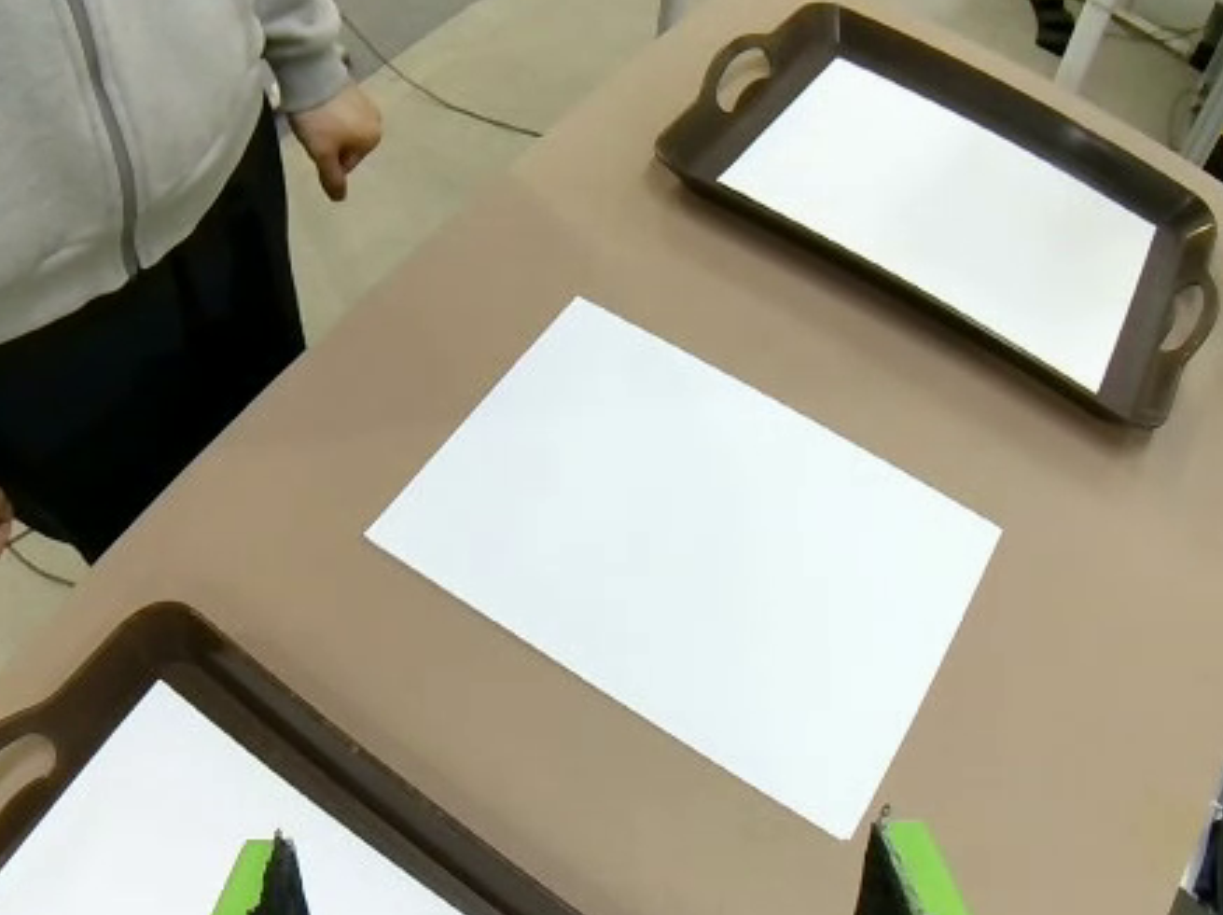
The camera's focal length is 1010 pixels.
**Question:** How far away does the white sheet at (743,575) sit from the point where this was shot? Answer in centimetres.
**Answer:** 54.5 centimetres

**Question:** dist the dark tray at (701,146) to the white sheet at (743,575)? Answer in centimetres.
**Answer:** 34.0 centimetres

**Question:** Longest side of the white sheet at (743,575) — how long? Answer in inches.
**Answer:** 11.8 inches

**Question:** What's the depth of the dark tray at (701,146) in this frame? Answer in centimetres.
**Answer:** 68.2 centimetres

